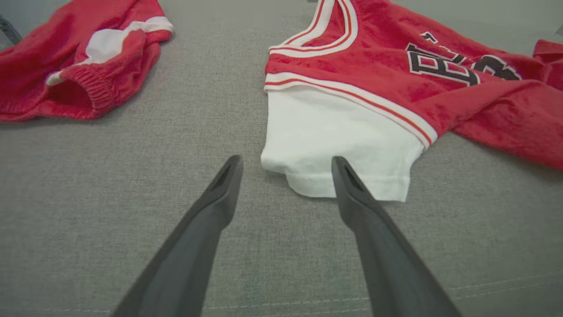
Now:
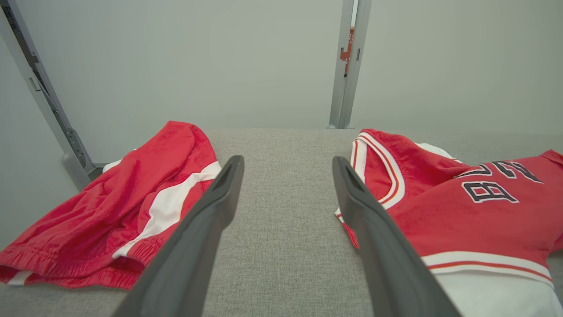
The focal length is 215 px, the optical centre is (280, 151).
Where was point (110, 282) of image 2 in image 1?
[51, 111]
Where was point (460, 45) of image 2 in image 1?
out of view
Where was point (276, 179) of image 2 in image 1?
[233, 35]
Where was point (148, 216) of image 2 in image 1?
[86, 56]
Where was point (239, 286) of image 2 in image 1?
[188, 114]
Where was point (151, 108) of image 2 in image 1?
out of view
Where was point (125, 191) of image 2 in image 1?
[56, 34]
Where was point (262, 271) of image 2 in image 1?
[213, 103]
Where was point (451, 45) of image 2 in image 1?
out of view
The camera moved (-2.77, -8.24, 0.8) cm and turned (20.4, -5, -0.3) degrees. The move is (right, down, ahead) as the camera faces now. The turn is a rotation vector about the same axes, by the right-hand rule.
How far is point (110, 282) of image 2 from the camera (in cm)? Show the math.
In image 1: (51, 111)
Lens distortion: too large to triangulate
Depth ≈ 17.8 cm
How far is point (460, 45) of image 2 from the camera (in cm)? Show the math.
In image 1: out of view, so can't triangulate
Depth ≈ 64.2 cm
